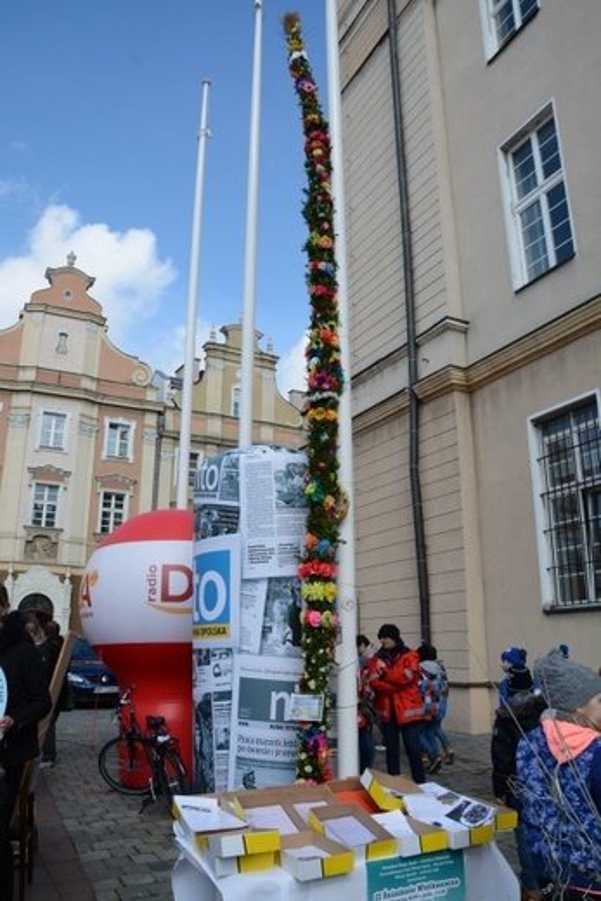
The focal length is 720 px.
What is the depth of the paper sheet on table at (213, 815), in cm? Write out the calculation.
Endpoints: (176, 820), (243, 821)
Real size ≈ 27.1 cm
Apparent size = √((243 - 176)² + (821 - 820)²) = 67 px
Depth = focal length · real size / apparent size = 720 · 27.1 / 67 = 291.2 cm
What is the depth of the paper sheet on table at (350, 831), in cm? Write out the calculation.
Endpoints: (326, 834), (375, 835)
Real size ≈ 19.1 cm
Apparent size = √((375 - 326)² + (835 - 834)²) = 49 px
Depth = focal length · real size / apparent size = 720 · 19.1 / 49 = 280.7 cm
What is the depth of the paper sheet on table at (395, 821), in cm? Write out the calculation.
Endpoints: (373, 815), (412, 832)
Real size ≈ 17.6 cm
Apparent size = √((412 - 373)² + (832 - 815)²) = 43 px
Depth = focal length · real size / apparent size = 720 · 17.6 / 43 = 294.7 cm
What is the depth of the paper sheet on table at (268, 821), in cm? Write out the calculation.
Endpoints: (246, 822), (290, 816)
Real size ≈ 18.4 cm
Apparent size = √((290 - 246)² + (822 - 816)²) = 44 px
Depth = focal length · real size / apparent size = 720 · 18.4 / 44 = 301.1 cm
